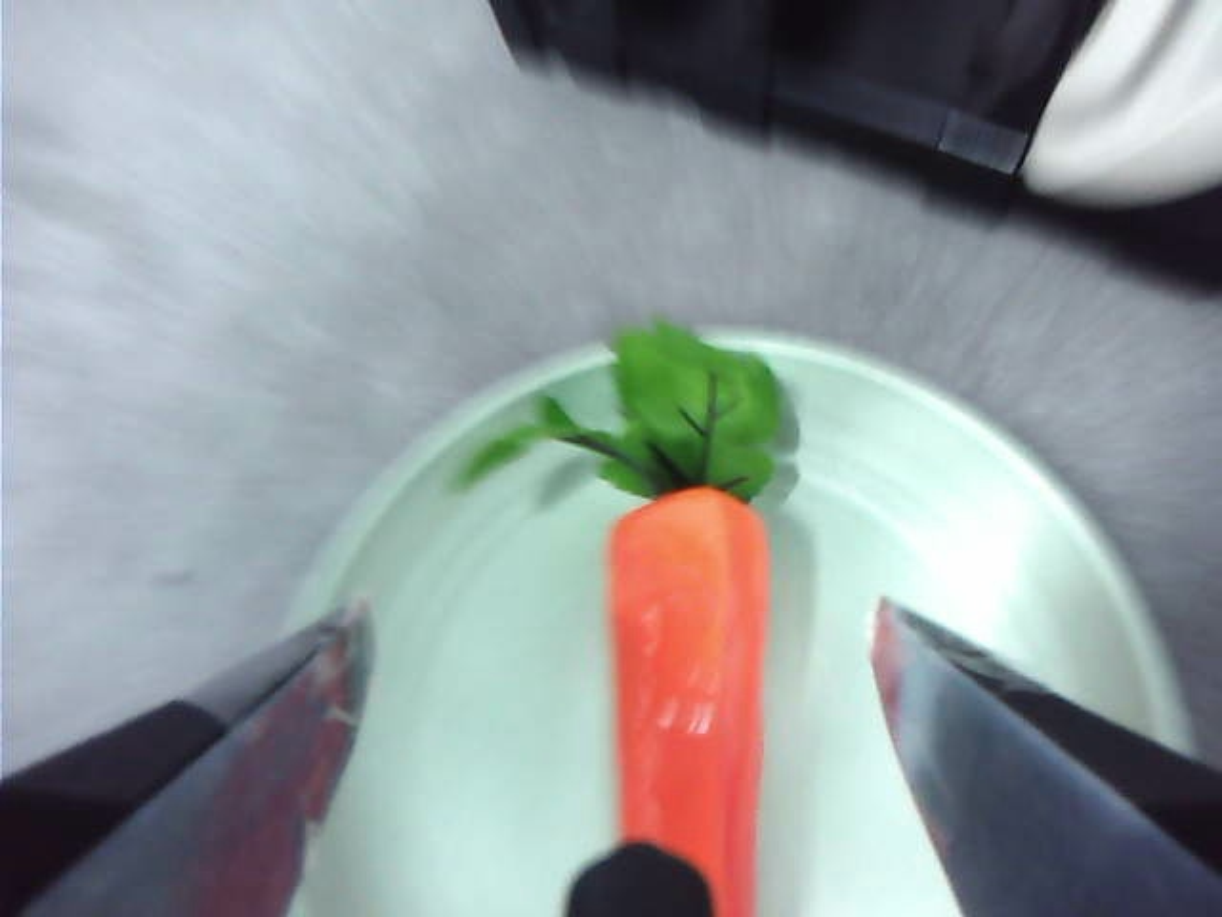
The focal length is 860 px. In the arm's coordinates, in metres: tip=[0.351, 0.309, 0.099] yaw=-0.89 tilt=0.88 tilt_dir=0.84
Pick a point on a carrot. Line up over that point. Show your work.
Carrot: at (697, 402)
Spot straight below the gripper: (667, 694)
Gap right in the picture ≈ 0.009 m
Gap up in the picture ≈ 0.064 m
Picture right, in the arm's axes = (cos(yaw), sin(yaw)) = (cos(-0.89), sin(-0.89)) = (0.629, -0.777)
Picture up, in the arm's axes = (-sin(yaw), cos(yaw)) = (0.777, 0.629)
Move = gap right × picture right + gap up × picture up = 0.009 × (0.629, -0.777) + 0.064 × (0.777, 0.629) = (0.055, 0.033) m
Target = tip + move = (0.351, 0.309) + (0.055, 0.033) = (0.406, 0.342) m
Distance to move = √(0.055² + 0.033²) = 0.064 m
Lined up already (within 0.02 m)? 0.064 ≥ 0.02, so no
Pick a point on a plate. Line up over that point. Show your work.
Plate: at (472, 807)
Spot straight below the gripper: (667, 694)
Gap right in the picture ≈ -0.054 m
Gap up in the picture ≈ -0.017 m
Picture right, in the arm's axes = (cos(yaw), sin(yaw)) = (cos(-0.89), sin(-0.89)) = (0.629, -0.777)
Picture up, in the arm's axes = (-sin(yaw), cos(yaw)) = (0.777, 0.629)
Move = gap right × picture right + gap up × picture up = -0.054 × (0.629, -0.777) + (-0.017) × (0.777, 0.629) = (-0.047, 0.031) m
Target = tip + move = (0.351, 0.309) + (-0.047, 0.031) = (0.304, 0.340) m
Distance to move = √((-0.047)² + 0.031²) = 0.056 m
Lined up already (within 0.02 m)? 0.056 ≥ 0.02, so no
